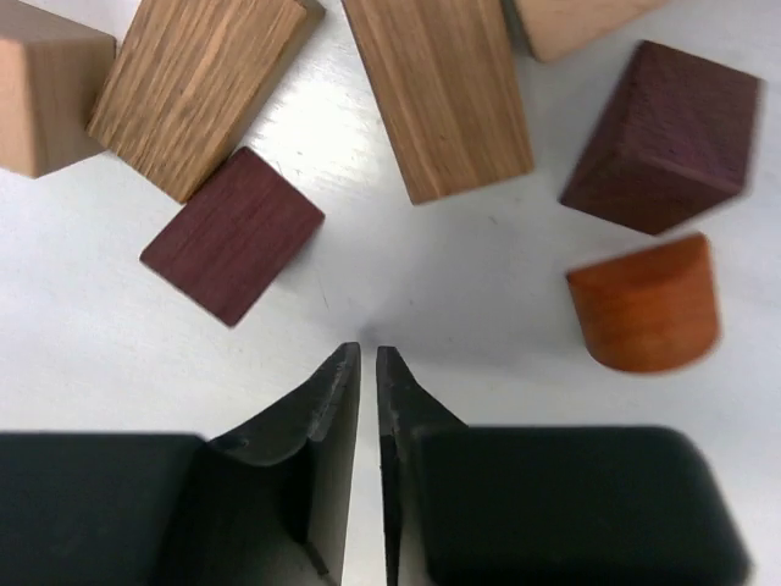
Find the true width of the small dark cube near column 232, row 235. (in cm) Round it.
4 cm.
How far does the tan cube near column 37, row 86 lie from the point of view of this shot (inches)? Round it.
4 in.
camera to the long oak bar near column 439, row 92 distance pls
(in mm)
95 mm.
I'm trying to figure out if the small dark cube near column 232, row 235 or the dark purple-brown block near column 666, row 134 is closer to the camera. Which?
The dark purple-brown block.
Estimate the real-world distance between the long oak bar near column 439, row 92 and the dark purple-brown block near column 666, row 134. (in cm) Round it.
5 cm.
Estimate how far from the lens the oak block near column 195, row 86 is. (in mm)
109 mm.
